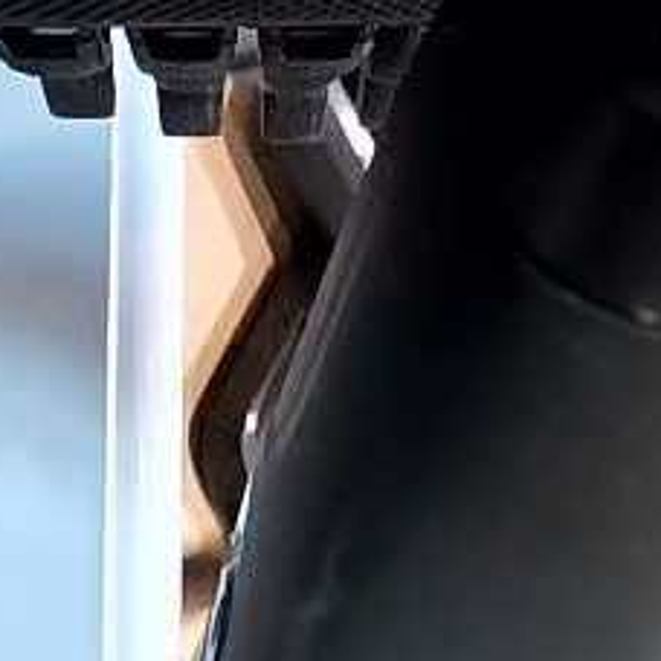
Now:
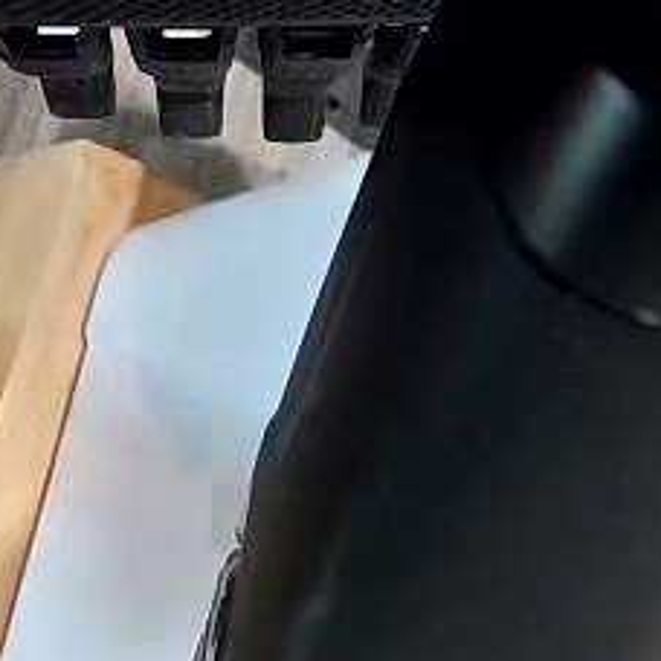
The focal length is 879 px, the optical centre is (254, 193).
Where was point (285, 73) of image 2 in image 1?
on the gripper
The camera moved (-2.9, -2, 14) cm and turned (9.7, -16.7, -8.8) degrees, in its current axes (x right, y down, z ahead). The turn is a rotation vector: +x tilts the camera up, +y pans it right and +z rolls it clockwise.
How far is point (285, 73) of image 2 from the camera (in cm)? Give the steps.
In image 1: it moves with the camera, so can't triangulate
Depth by eye ≈ 15.1 cm
